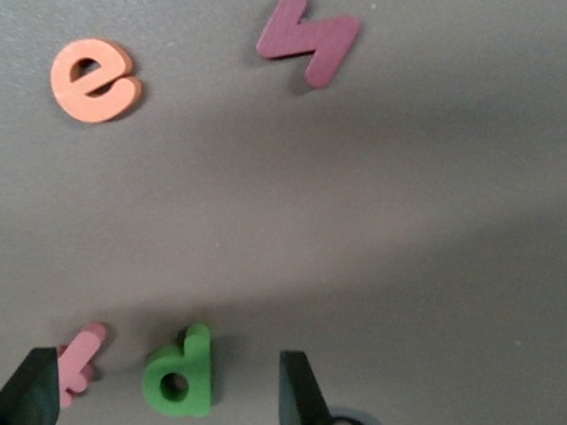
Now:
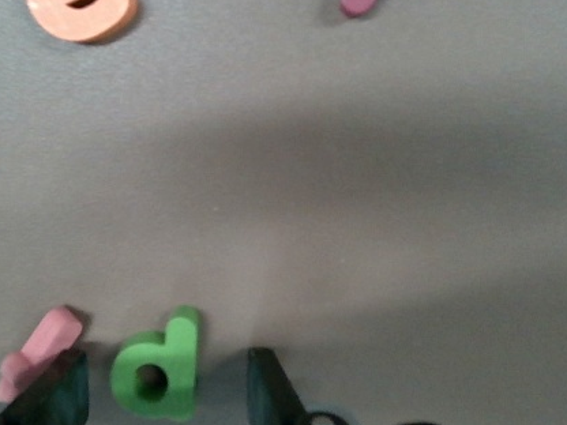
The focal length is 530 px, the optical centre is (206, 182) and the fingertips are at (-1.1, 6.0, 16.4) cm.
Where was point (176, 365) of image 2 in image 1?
[194, 371]
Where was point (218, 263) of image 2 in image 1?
[223, 288]
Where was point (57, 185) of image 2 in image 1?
[87, 233]
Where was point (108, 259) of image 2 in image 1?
[133, 290]
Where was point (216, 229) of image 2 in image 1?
[218, 261]
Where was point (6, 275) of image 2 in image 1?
[50, 306]
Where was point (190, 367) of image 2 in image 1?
[205, 372]
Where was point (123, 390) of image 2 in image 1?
[152, 394]
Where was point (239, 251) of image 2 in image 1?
[239, 277]
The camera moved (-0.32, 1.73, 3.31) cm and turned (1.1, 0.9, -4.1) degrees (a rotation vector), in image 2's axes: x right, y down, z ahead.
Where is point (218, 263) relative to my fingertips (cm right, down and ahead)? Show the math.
Same point in image 1: (223, 288)
Lens distortion: small
Without the rotation = (223, 288) rotated by (-1.1, -0.9, 4.1) degrees = (207, 299)
Shift in y = 299 - 263 = 36 px
Pixels from centre = 299 - 182 = 117 px
Depth = (focal length × move down - pixels from centre × move ahead) / shift = (530 × 1.73 - 117 × 3.31) / 36 = (916.9 - 387.27) / 36 = 529.63 / 36 = 14.7 cm
Right of the camera = (x - centre x) × depth / focal length = (218 - 206) × 14.7 / 530 = 0.3 cm
Down from the camera = (y - centre y) × depth / focal length = (263 - 182) × 14.7 / 530 = 2.2 cm
Offset = (right, down, depth) - fingertips = (0.3, 2.2, 14.7) - (-1.1, 6.0, 16.4) = (1.4, -3.8, -1.7) cm
Between the fingers? no
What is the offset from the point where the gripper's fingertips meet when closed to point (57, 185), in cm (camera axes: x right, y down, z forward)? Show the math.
Same point in image 1: (87, 233)
Lens distortion: small
Without the rotation = (87, 233) rotated by (-1.1, -0.9, 4.1) degrees = (74, 234)
Shift in y = 234 - 185 = 49 px
Pixels from centre = 234 - 182 = 52 px
Depth = (focal length × move down - pixels from centre × move ahead) / shift = (530 × 1.73 - 52 × 3.31) / 49 = (916.9 - 172.12) / 49 = 744.78 / 49 = 15.2 cm
Right of the camera = (x - centre x) × depth / focal length = (57 - 206) × 15.2 / 530 = -4.3 cm
Down from the camera = (y - centre y) × depth / focal length = (185 - 182) × 15.2 / 530 = 0.1 cm
Offset = (right, down, depth) - fingertips = (-4.3, 0.1, 15.2) - (-1.1, 6.0, 16.4) = (-3.2, -5.9, -1.2) cm
Between the fingers? no
